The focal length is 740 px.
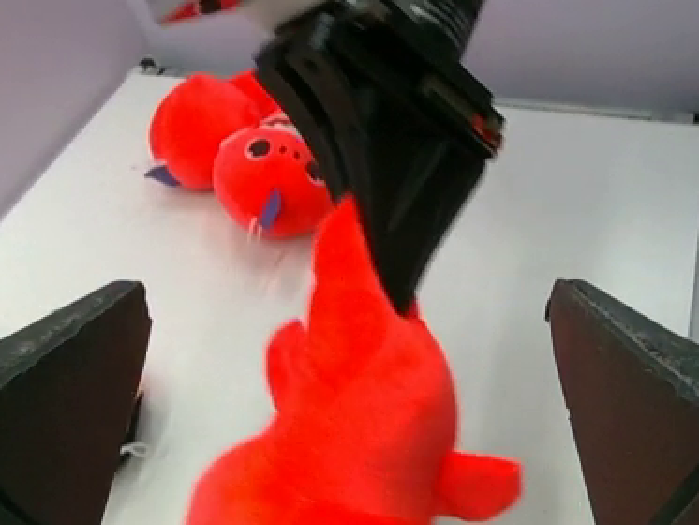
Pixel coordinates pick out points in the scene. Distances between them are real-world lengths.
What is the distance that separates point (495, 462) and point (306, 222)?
0.382 meters

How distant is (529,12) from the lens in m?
0.740

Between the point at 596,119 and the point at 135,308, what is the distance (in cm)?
67.6

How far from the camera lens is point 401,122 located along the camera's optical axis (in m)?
0.311

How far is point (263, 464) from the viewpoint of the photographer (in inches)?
11.84

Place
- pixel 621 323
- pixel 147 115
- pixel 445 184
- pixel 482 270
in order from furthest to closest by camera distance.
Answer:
pixel 147 115 → pixel 482 270 → pixel 445 184 → pixel 621 323

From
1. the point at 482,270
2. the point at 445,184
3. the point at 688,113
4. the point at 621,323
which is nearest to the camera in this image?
the point at 621,323

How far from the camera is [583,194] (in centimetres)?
67.4

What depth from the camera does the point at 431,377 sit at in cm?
30.0

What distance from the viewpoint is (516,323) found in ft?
1.968

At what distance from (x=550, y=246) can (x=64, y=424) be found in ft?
1.882

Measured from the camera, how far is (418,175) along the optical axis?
317mm

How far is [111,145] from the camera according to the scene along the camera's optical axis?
859 mm

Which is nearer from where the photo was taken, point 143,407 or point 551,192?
point 143,407

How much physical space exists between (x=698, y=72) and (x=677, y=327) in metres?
0.304

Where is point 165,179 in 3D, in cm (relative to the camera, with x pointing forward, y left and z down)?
(74.7, 18.6, -8.5)

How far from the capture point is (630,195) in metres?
0.662

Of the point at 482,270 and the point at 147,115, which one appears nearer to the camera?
the point at 482,270

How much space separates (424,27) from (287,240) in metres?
0.421

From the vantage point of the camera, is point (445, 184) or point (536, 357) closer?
point (445, 184)

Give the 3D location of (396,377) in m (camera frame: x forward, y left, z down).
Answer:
(0.294, -0.019, 0.045)

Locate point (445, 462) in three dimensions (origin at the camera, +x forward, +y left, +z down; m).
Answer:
(0.307, -0.040, 0.082)

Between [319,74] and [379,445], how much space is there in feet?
0.485
